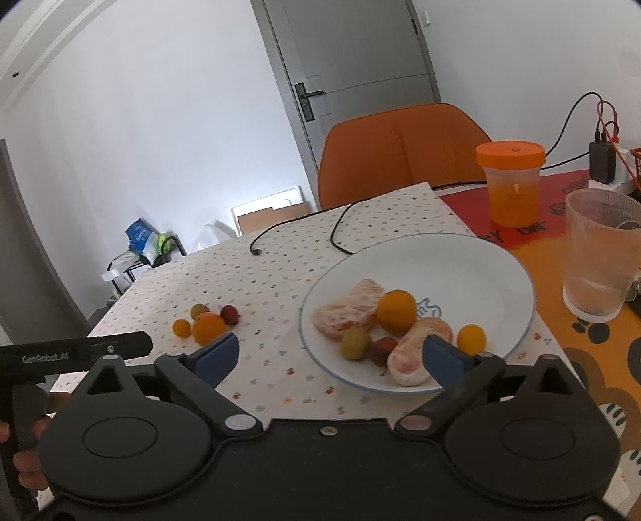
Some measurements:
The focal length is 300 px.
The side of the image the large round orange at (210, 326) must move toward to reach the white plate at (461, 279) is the right.
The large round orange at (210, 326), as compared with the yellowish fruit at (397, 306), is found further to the left in the image.
